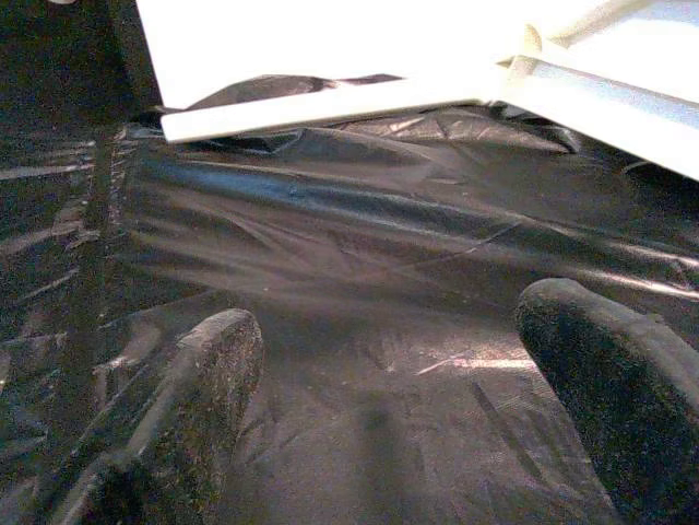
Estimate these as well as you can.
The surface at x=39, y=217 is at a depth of 33 centimetres.
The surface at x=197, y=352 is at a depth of 7 centimetres.
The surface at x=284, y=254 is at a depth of 30 centimetres.
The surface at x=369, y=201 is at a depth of 35 centimetres.
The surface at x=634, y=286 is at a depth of 27 centimetres.
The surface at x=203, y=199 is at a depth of 35 centimetres.
